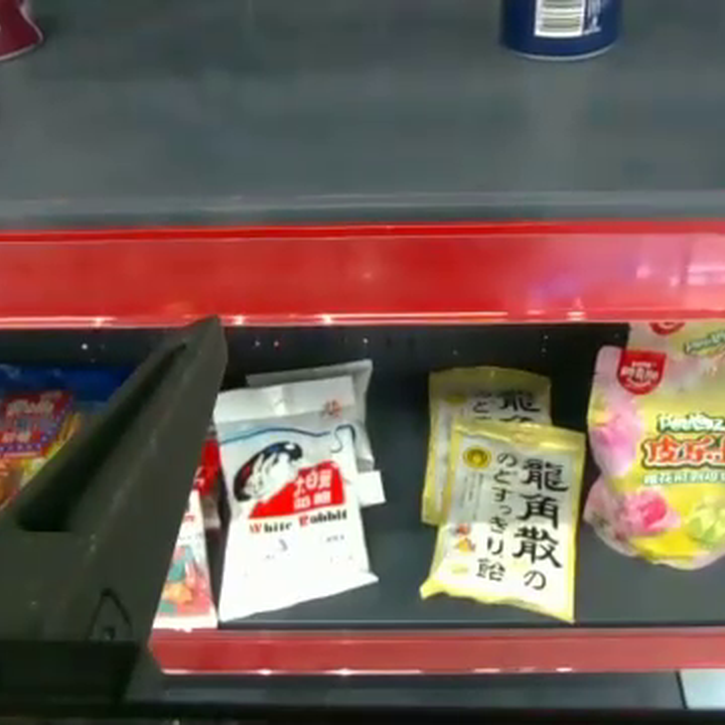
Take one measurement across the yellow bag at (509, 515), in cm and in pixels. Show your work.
True size ≈ 11.7 cm
Edge pixels: (449, 505), (577, 527)
Size in pixels = √((577 - 449)² + (527 - 505)²) = 130 px
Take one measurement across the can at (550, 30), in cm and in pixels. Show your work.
True size ≈ 6.3 cm
Edge pixels: (502, 30), (619, 30)
Size in pixels = 619 - 502 = 117 px
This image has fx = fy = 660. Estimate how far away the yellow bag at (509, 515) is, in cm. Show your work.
Distance from the camera = focal length × true size / size in pixels = 660 × 11.7 / 130 = 59.4 cm
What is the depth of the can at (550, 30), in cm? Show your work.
Distance from the camera = focal length × true size / size in pixels = 660 × 6.3 / 117 = 35.5 cm
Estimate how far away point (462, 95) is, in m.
0.336
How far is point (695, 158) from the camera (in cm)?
28.3
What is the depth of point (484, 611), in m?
0.569
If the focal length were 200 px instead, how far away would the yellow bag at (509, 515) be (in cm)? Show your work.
Distance from the camera = focal length × true size / size in pixels = 200 × 11.7 / 130 = 18.0 cm
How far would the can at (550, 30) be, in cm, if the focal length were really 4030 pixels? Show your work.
Distance from the camera = focal length × true size / size in pixels = 4030 × 6.3 / 117 = 217.0 cm
